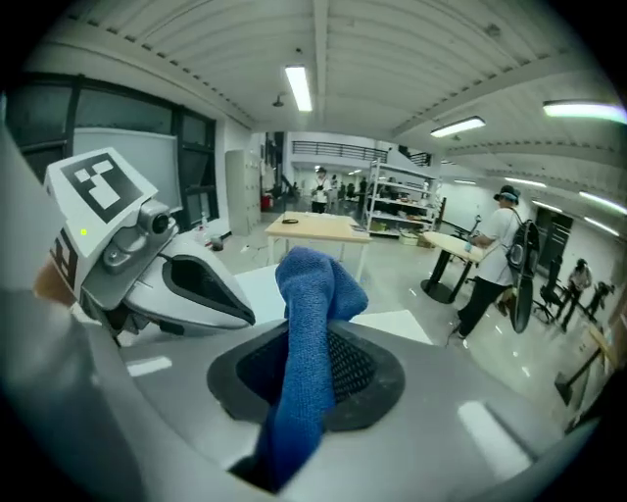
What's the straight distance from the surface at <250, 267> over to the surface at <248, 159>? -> roughly 2.20 m
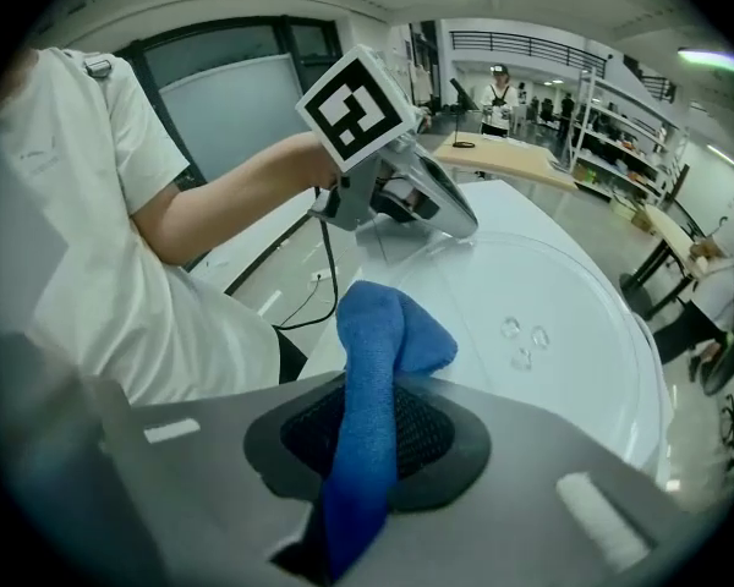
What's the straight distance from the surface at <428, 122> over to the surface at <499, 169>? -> roughly 3.66 m
